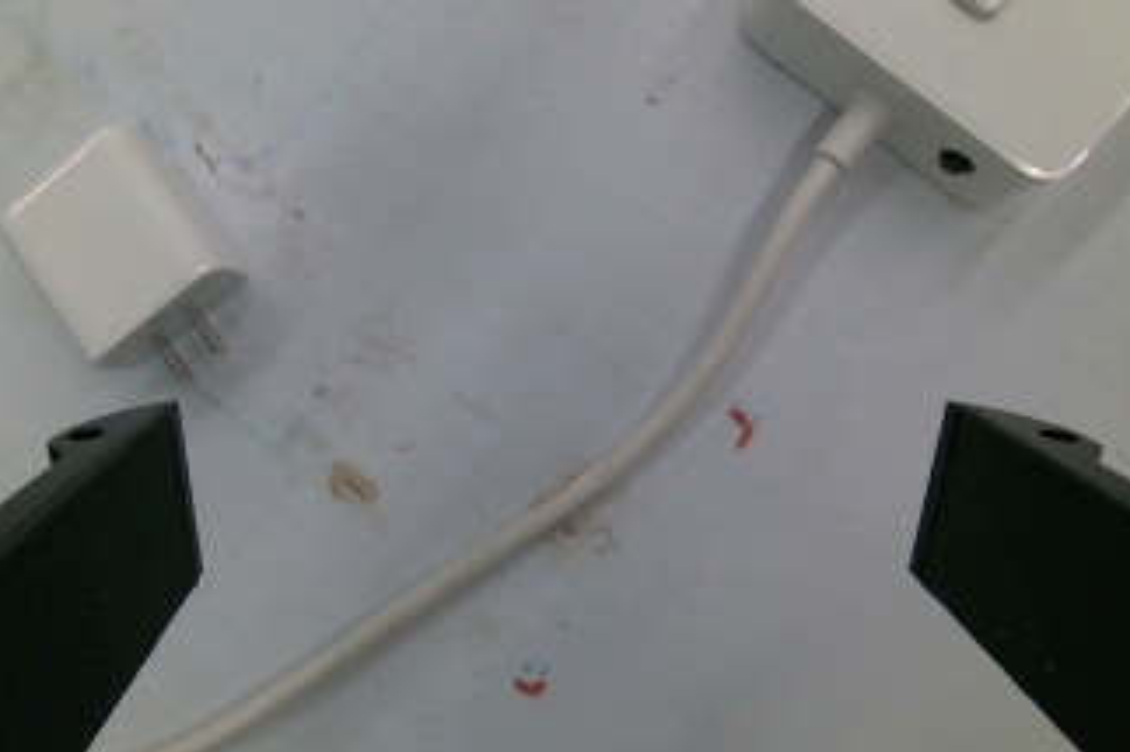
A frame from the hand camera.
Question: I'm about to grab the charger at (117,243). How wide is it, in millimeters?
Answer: ~48 millimeters

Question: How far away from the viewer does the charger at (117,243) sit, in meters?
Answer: ~0.204 meters

